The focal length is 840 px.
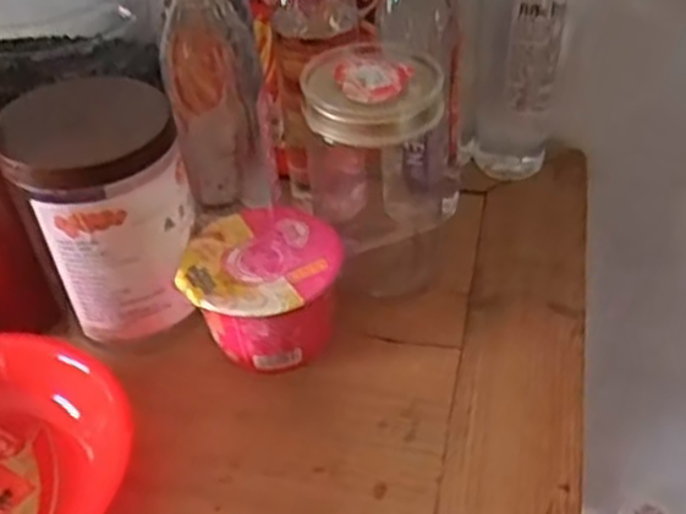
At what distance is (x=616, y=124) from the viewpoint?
2.432 feet

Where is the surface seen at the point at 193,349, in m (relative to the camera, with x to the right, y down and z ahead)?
(-0.096, 0.061, 0.566)

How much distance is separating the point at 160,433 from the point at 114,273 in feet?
0.329

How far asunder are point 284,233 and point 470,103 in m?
0.215

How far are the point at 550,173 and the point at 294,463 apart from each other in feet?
1.087

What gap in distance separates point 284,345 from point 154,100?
16.6 centimetres

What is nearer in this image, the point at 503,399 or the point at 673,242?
the point at 503,399

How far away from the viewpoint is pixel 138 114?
533 mm

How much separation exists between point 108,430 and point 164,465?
0.124 feet

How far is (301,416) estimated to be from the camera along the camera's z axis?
0.516 m

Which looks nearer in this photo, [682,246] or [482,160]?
[482,160]

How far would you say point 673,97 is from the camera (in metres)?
0.722

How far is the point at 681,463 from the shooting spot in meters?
0.990

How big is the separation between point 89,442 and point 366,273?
0.213m

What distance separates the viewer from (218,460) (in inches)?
19.87

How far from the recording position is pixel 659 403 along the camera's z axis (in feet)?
3.168

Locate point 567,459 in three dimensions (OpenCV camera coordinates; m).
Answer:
(0.133, 0.120, 0.481)

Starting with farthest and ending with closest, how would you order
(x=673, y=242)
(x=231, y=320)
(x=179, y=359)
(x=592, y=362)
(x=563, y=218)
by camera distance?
(x=592, y=362) → (x=673, y=242) → (x=563, y=218) → (x=179, y=359) → (x=231, y=320)

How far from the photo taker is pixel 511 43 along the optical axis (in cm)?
65.0

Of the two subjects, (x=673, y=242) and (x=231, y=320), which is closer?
(x=231, y=320)

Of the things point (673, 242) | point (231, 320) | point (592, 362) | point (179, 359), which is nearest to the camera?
point (231, 320)

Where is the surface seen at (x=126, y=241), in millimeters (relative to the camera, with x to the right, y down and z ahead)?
(-124, -8, 510)

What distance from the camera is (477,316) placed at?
571mm
